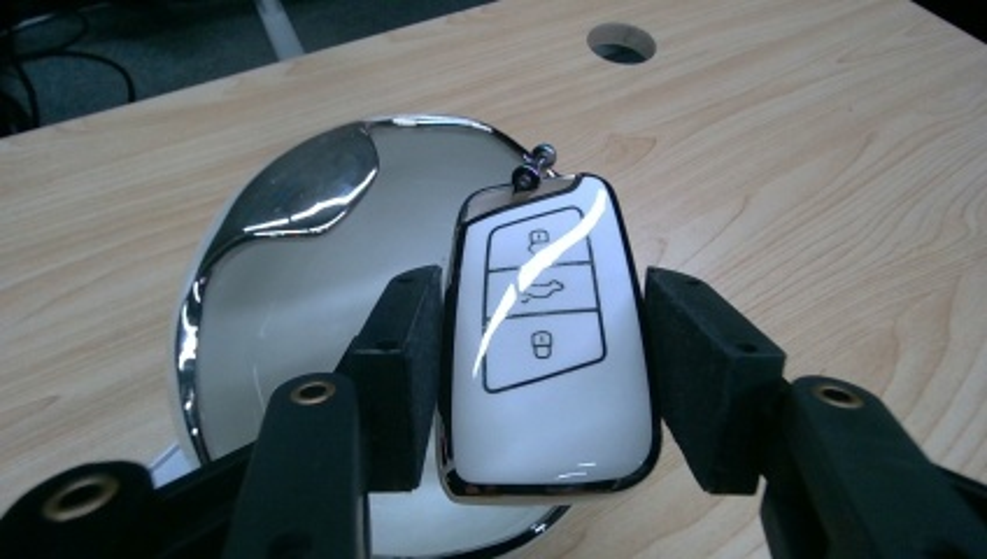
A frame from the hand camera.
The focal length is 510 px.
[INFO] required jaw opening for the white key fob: 4 cm
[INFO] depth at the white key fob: 9 cm
